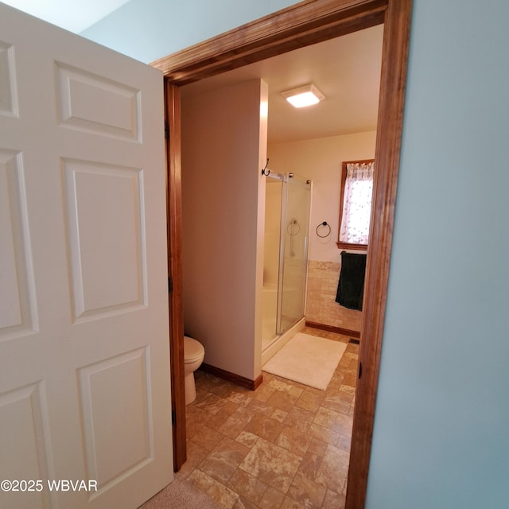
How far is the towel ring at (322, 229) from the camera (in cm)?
345.7
